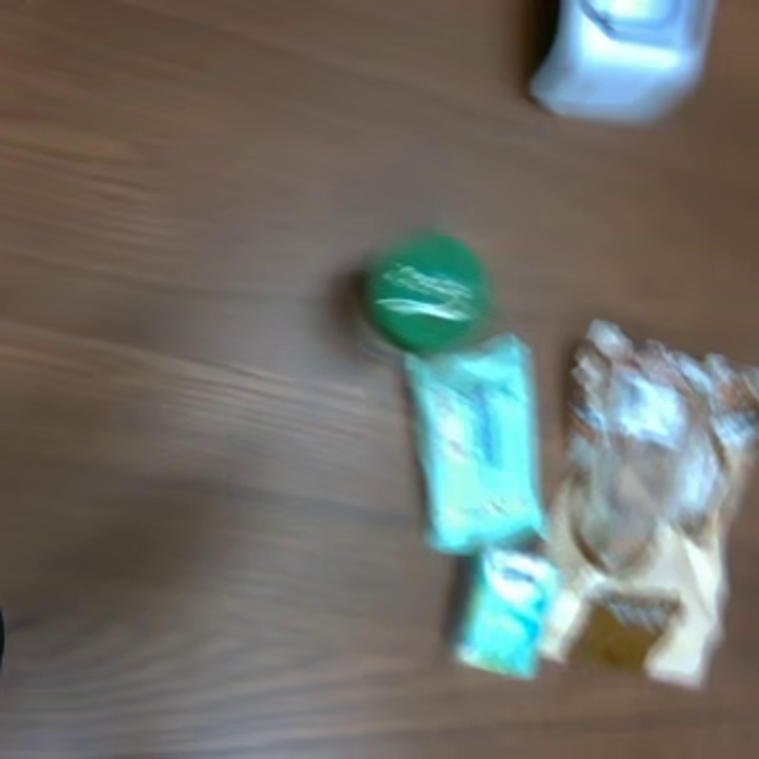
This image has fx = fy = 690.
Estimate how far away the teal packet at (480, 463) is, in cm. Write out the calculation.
True size ≈ 12.5 cm
Edge pixels: (467, 353), (491, 545)
Size in the image = sqrt((491 - 467)^2 + (545 - 353)^2) = 193 px
Distance = focal length * true size / size in the image = 690 * 12.5 / 193 = 44.7 cm
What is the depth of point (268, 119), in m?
0.438
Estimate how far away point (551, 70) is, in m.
0.450
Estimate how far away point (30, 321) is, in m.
0.398
